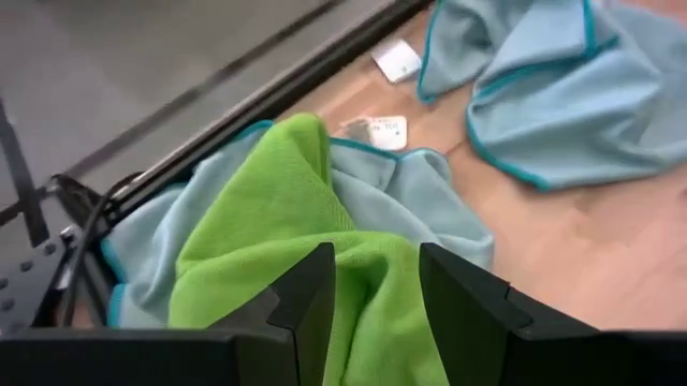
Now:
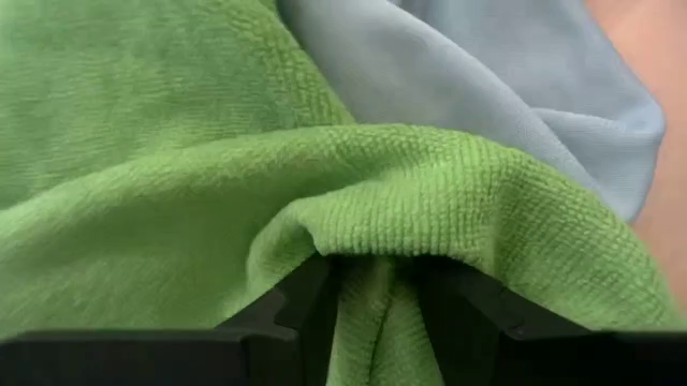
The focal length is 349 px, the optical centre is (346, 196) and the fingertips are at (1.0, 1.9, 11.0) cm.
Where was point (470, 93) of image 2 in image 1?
[406, 225]
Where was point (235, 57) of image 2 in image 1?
[313, 202]
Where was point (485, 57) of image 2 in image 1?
[419, 211]
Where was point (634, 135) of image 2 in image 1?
[476, 243]
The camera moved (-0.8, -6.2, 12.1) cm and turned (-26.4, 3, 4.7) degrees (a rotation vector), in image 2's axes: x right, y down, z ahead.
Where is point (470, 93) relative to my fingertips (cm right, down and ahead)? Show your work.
In image 1: (406, 225)
Lens distortion: small
With the camera's turn undone = (406, 225) rotated by (26.4, -3, -4.7) degrees = (386, 53)
Shift in x = 386 − 470 = -84 px
Pixels from centre = 386 − 346 = 40 px
Depth = (focal length × move right − pixels from centre × move ahead) ÷ shift = (349 × (-0.8) − 40 × 12.1) ÷ (-84) = (-279.2 − 484) ÷ (-84) = -763.2 ÷ (-84) = 9.1 cm
Right of the camera = (x − centre x) × depth ÷ focal length = (470 − 346) × 9.1 ÷ 349 = 3.2 cm
Down from the camera = (y − centre y) × depth ÷ focal length = (93 − 196) × 9.1 ÷ 349 = -2.7 cm
From the fingertips = (right, down, depth) − fingertips = (3.2, -2.7, 9.1) − (1.0, 1.9, 11.0) = (2.2, -4.6, -1.9) cm
Is that point where the fingertips would close? no
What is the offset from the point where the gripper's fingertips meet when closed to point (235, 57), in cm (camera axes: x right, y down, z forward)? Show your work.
In image 1: (313, 202)
Lens distortion: small
With the camera's turn undone = (313, 202) rotated by (26.4, -3, -4.7) degrees = (283, 34)
Shift in x = 283 − 235 = 48 px
Pixels from centre = 283 − 346 = -63 px
Depth = (focal length × move right − pixels from centre × move ahead) ÷ shift = (349 × (-0.8) − (-63) × 12.1) ÷ 48 = (-279.2 − (-762.3)) ÷ 48 = 483.1 ÷ 48 = 10.1 cm
Right of the camera = (x − centre x) × depth ÷ focal length = (235 − 346) × 10.1 ÷ 349 = -3.2 cm
Down from the camera = (y − centre y) × depth ÷ focal length = (57 − 196) × 10.1 ÷ 349 = -4.0 cm
From the fingertips = (right, down, depth) − fingertips = (-3.2, -4.0, 10.1) − (1.0, 1.9, 11.0) = (-4.2, -5.9, -0.9) cm
Is that point where the fingertips would close? no
